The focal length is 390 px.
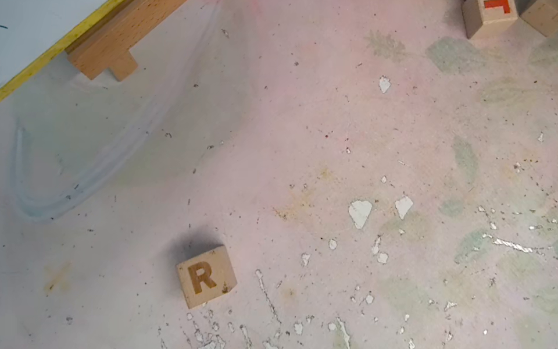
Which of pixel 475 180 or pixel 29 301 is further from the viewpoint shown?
pixel 29 301

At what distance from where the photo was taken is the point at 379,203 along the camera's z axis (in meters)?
0.301

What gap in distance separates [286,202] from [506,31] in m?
0.228

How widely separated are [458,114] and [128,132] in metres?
0.262

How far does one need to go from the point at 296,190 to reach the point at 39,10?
19.6 centimetres

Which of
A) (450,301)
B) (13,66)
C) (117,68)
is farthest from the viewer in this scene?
(117,68)

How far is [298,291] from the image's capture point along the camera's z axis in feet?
0.997

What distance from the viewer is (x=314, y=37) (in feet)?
1.028

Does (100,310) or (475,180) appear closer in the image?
(475,180)

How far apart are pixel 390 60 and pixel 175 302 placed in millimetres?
241

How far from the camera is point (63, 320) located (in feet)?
1.046

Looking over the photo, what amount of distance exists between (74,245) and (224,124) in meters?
0.137

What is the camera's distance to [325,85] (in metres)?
0.310

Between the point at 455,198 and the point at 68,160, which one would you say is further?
the point at 68,160

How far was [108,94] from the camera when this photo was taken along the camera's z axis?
325 millimetres

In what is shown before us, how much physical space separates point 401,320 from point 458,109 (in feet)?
0.533

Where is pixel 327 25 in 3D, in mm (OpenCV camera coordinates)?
(41, -114, 313)

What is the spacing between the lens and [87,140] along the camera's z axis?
1.066 feet

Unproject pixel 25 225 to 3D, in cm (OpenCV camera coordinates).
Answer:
(-18.3, 3.4, 32.5)

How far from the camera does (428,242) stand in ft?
0.972

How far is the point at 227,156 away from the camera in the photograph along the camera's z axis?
0.315m

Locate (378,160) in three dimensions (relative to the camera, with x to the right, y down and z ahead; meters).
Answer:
(0.080, -0.010, 0.303)

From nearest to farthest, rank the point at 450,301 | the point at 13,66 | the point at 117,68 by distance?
the point at 13,66, the point at 450,301, the point at 117,68
